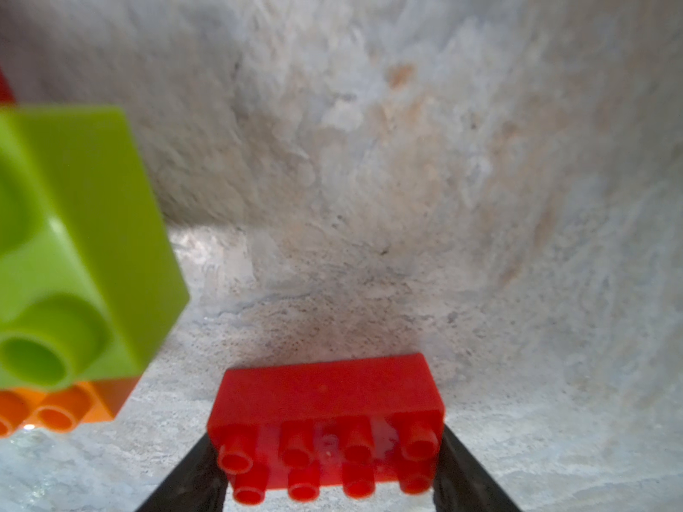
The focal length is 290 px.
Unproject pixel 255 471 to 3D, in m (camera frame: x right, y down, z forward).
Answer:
(-0.024, 0.056, 0.076)

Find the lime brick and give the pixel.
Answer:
(38, 248)

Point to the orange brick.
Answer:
(42, 410)

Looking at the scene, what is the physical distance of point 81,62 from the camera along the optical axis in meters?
0.054

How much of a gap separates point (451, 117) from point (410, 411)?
6.5 centimetres

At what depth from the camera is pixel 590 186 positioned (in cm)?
7.3

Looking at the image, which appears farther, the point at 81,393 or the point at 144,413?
the point at 144,413

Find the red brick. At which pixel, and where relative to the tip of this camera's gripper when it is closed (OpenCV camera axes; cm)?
(326,389), offset (0.1, -2.0, -1.3)

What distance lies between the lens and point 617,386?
0.103 m

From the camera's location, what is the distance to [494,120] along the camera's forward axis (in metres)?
0.065

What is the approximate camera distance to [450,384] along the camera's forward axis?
98 mm

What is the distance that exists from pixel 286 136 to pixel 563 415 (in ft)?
0.429

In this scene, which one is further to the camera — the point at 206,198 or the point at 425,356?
the point at 425,356

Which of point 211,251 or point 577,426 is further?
point 577,426

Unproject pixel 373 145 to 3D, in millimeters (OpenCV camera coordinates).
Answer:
(7, -22, 65)

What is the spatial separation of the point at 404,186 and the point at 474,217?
20mm

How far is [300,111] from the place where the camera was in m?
0.061

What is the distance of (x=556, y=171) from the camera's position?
7.1cm

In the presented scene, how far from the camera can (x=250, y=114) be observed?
60mm
